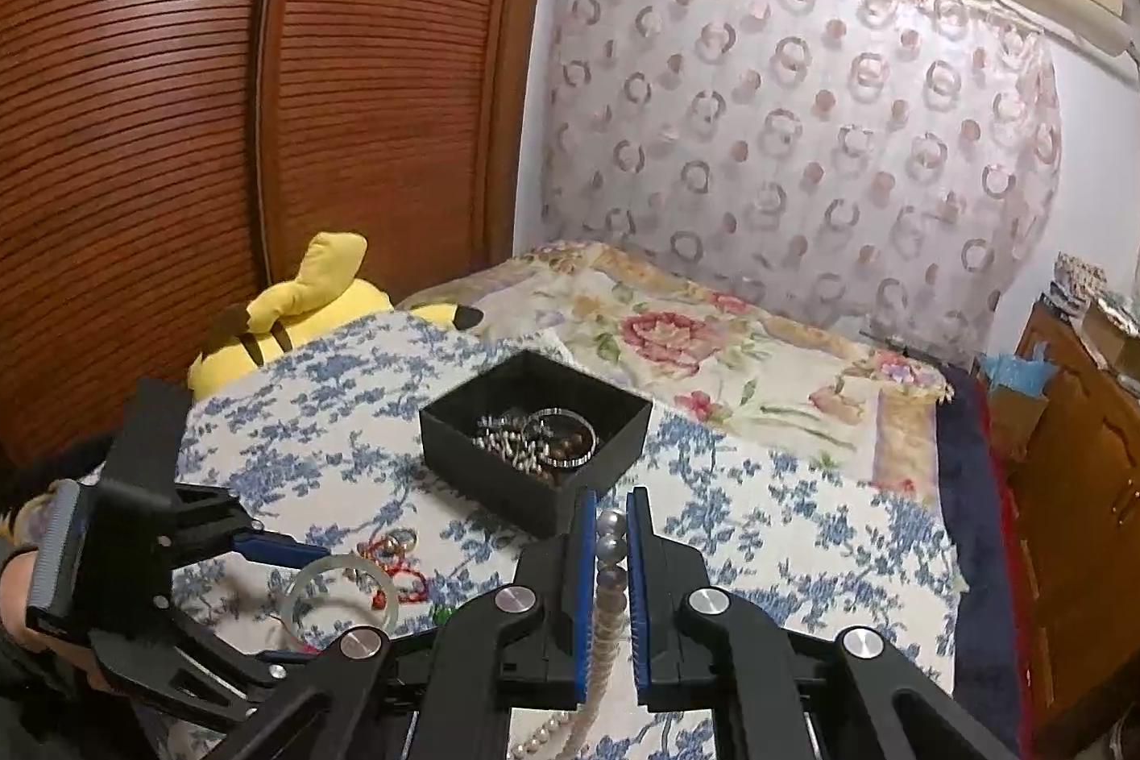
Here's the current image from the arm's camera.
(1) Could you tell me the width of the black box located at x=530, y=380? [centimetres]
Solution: 14.3 centimetres
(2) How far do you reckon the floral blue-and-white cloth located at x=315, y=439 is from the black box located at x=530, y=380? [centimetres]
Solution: That's roughly 20.1 centimetres.
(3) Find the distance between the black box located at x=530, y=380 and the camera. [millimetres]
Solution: That's 437 millimetres.
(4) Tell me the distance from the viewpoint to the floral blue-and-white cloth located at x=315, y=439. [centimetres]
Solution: Approximately 37.3 centimetres.
